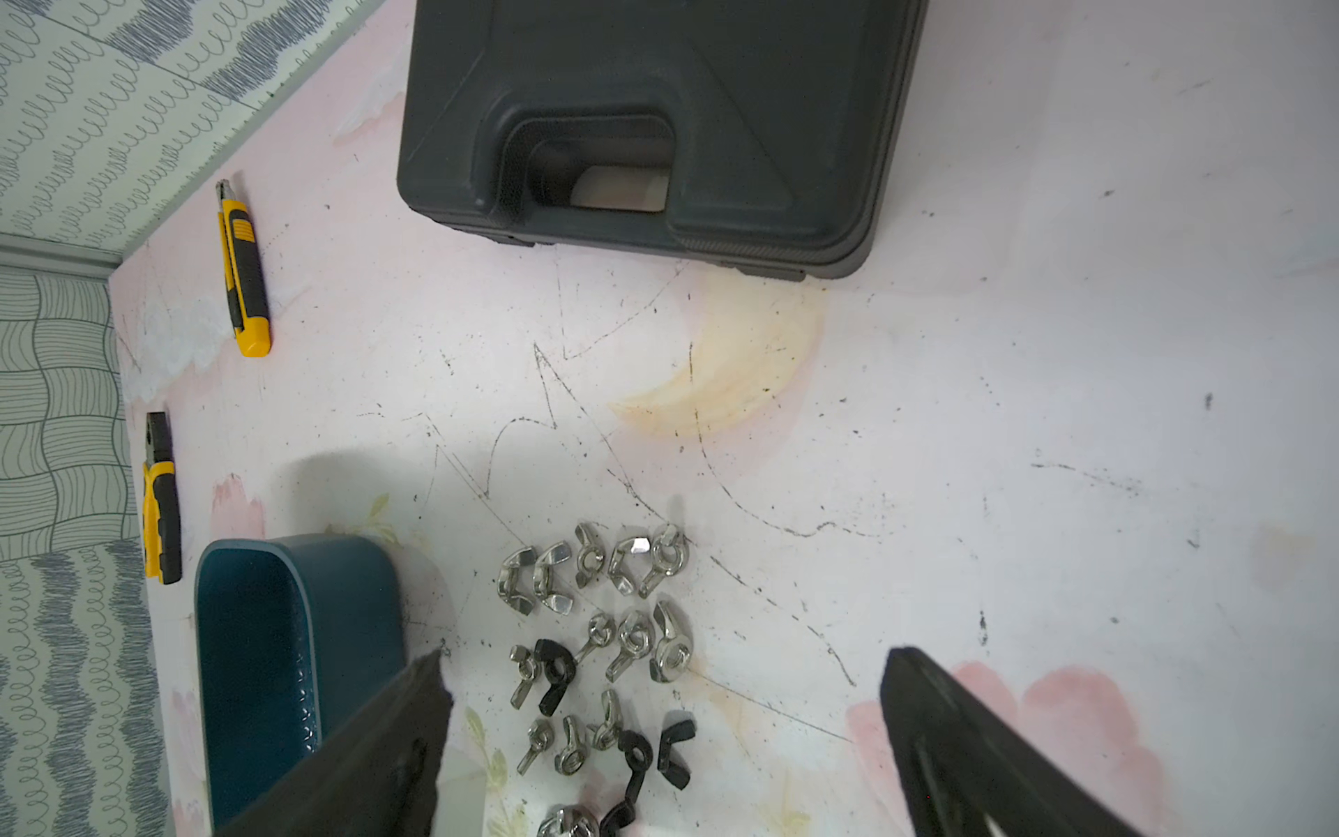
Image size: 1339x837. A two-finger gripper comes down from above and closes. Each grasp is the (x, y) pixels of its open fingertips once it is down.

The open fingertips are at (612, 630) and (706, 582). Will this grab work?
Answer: No

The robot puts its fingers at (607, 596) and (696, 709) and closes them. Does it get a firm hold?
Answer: Yes

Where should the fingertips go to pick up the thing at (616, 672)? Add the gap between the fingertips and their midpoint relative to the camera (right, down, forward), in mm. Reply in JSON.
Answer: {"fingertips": [[605, 658], [704, 630]], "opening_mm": 66, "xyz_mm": [-5, 117, 249]}

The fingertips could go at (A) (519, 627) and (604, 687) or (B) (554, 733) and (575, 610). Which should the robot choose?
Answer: B

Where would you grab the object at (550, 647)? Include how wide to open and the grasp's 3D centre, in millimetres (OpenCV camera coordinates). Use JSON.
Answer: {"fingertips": [[533, 627], [584, 703]], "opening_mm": 50, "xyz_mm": [-62, 141, 278]}

